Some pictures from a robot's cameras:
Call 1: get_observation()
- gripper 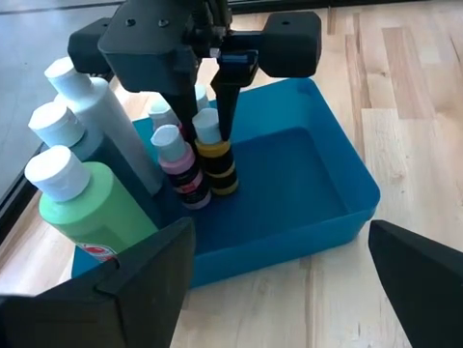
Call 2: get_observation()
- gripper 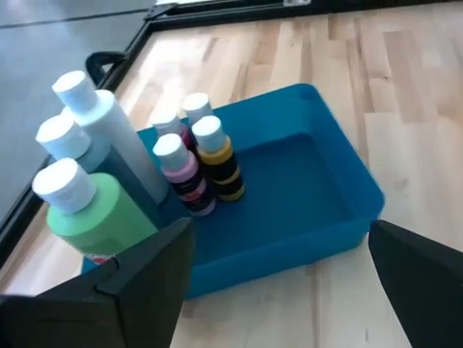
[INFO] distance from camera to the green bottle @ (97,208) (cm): 20.1
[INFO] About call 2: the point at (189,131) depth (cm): 33.3
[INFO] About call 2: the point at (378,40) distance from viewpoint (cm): 48.4
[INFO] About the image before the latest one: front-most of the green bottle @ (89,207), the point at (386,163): green bottle @ (89,207)
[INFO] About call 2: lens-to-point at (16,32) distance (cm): 326.4
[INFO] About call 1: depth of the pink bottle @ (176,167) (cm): 29.1
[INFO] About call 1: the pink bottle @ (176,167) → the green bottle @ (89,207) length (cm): 10.5
